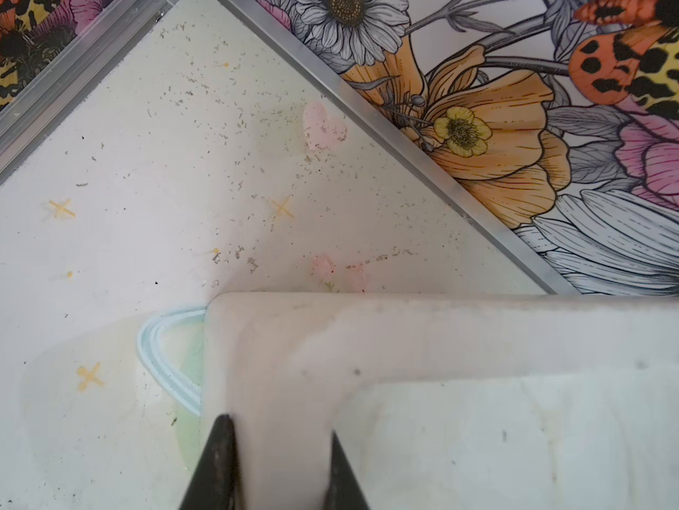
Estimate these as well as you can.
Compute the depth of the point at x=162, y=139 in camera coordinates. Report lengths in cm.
The camera is 31.1 cm from the point at x=162, y=139.
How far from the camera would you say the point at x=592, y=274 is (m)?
Close to 0.439 m.
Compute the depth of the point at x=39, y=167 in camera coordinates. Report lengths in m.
Its depth is about 0.273 m.
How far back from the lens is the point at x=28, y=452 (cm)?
Estimated at 24.9 cm.
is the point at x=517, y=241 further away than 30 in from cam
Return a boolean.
False
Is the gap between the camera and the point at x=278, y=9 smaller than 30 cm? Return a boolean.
False
